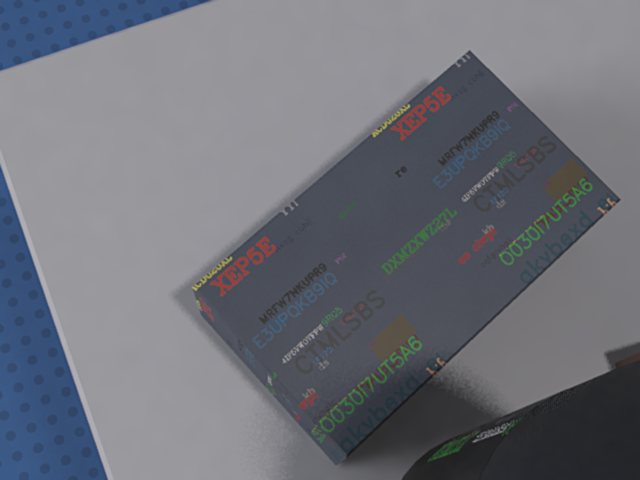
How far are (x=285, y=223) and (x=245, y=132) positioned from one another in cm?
7.2

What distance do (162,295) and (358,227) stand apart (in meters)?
0.084

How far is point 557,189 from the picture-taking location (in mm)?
338

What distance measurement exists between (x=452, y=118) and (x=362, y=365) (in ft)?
0.292

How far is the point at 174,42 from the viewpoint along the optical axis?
398 mm

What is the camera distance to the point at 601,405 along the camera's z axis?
0.174 metres

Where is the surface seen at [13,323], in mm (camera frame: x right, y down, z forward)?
(-322, 88, 1072)

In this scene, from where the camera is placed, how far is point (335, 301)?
324mm

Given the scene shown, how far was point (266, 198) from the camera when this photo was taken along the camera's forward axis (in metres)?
0.384

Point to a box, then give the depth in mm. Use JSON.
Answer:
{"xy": [401, 255], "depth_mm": 330}

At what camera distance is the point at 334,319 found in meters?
0.323

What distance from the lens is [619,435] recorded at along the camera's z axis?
0.538 ft

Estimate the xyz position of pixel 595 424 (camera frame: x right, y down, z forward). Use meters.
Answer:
(0.046, 0.031, 0.171)

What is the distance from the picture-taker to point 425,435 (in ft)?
1.192

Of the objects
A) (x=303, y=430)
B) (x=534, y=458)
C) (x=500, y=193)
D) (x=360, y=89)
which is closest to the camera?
(x=534, y=458)

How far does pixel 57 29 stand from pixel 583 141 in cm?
88.8

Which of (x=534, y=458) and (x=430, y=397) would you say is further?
(x=430, y=397)

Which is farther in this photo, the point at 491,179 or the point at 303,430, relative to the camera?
the point at 303,430
